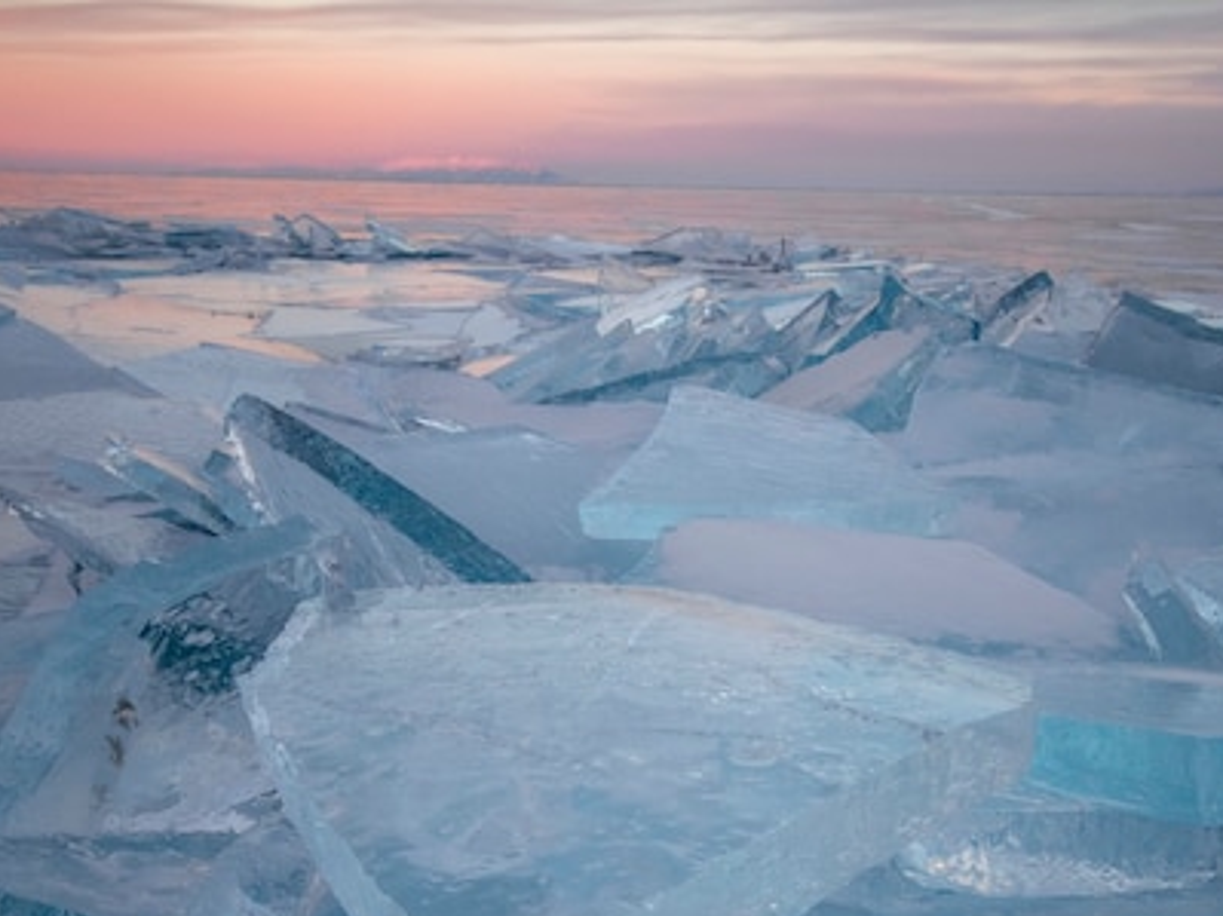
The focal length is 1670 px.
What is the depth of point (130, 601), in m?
2.81
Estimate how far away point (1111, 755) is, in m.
2.38
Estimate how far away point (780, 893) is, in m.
1.94
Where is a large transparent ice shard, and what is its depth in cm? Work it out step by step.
Position in the image: (602, 794)
Endpoints: (301, 825), (1019, 739)
Size in pixels = √((1019 − 301)² + (825 − 739)²) = 723 px
Real size ≈ 90.0 cm
Depth = focal length × real size / size in pixels = 1670 × 90.0 / 723 = 207.9 cm
